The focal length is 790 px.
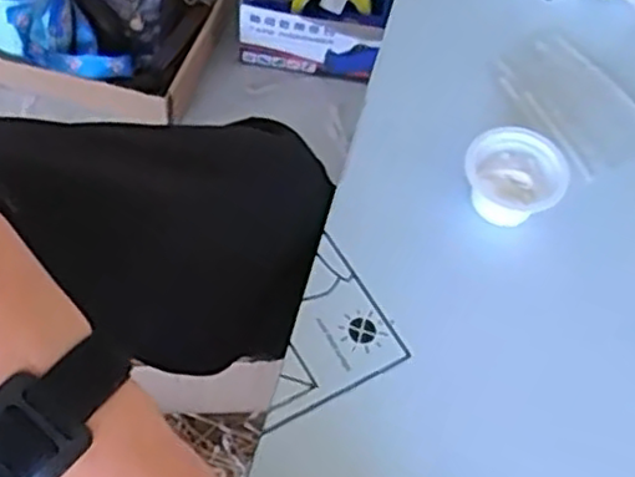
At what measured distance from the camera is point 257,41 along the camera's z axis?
1.069 meters

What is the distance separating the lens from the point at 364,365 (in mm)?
383

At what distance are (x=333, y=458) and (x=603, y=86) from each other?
0.288 m

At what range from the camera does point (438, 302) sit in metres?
0.402

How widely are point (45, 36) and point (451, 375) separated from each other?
0.754 metres

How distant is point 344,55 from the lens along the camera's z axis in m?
1.061

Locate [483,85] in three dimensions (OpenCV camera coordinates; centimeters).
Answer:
(10.2, -9.4, 49.2)

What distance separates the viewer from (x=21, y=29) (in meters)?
0.938

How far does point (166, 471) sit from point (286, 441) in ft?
0.302

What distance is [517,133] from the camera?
0.433 meters

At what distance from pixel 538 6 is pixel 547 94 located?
3.28 inches

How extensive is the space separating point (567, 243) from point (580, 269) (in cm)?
1.6

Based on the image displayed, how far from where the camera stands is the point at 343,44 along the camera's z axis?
3.446 feet

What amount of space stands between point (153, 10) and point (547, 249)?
0.699 m

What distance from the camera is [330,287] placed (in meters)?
0.406

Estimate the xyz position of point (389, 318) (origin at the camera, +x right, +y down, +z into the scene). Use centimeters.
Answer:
(3.6, 4.1, 39.7)

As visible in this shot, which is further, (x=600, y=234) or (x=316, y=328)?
(x=600, y=234)

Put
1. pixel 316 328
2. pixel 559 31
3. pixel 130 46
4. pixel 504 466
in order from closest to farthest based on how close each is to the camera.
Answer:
pixel 504 466, pixel 316 328, pixel 559 31, pixel 130 46

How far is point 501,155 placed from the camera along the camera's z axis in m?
0.433

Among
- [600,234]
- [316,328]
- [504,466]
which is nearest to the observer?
[504,466]

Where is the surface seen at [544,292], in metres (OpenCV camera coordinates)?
(0.119, 0.028, 0.411)

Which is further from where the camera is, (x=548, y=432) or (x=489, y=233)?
(x=489, y=233)

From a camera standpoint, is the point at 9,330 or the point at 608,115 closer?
the point at 9,330
